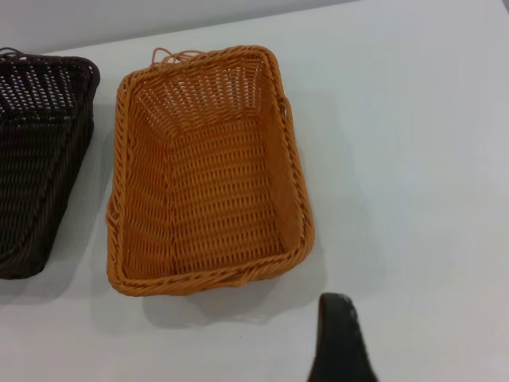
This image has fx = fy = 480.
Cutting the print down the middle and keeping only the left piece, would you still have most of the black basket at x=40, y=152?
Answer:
yes
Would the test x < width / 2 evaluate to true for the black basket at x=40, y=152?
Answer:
yes
